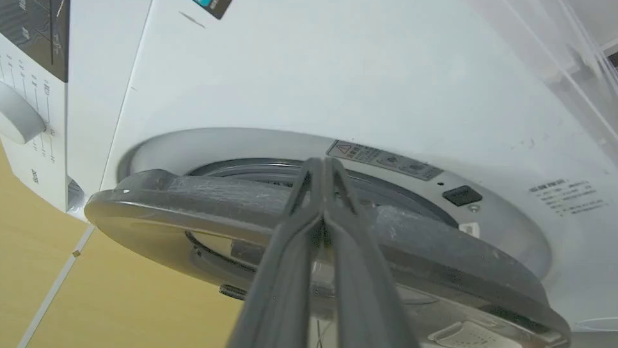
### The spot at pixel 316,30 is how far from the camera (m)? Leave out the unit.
0.141

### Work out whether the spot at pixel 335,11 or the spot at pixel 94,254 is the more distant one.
spot at pixel 94,254

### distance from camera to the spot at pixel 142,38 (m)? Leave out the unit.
0.171

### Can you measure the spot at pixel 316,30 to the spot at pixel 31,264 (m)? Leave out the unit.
1.509

